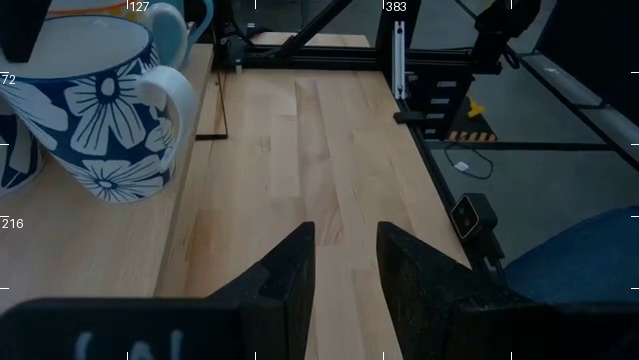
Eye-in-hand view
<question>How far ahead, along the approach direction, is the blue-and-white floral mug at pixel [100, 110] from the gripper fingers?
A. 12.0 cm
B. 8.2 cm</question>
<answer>B</answer>
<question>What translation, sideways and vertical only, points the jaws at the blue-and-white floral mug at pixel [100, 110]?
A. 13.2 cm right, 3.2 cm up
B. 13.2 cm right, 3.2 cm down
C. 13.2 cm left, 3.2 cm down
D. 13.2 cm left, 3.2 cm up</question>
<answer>D</answer>
